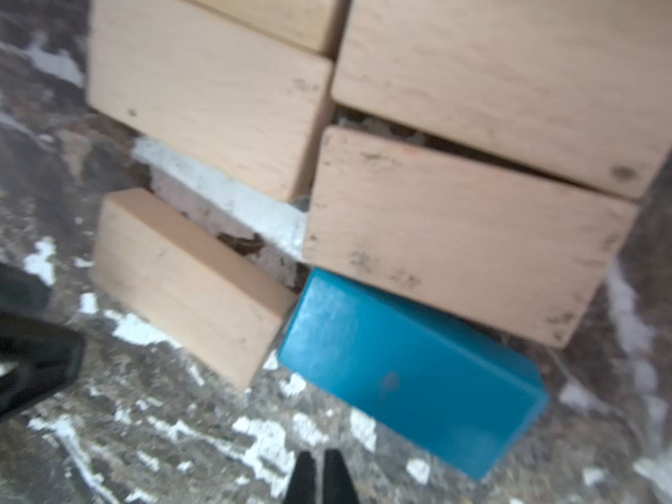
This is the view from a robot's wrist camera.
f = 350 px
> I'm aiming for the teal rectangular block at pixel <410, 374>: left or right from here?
right
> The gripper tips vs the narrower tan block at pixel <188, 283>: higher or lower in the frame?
lower
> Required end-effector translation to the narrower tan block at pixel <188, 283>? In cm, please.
left 3.7 centimetres; up 4.1 centimetres; forward 2.4 centimetres
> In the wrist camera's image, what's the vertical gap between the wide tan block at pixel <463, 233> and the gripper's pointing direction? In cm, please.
up 6.2 centimetres
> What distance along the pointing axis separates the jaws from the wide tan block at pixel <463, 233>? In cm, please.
0.5 centimetres
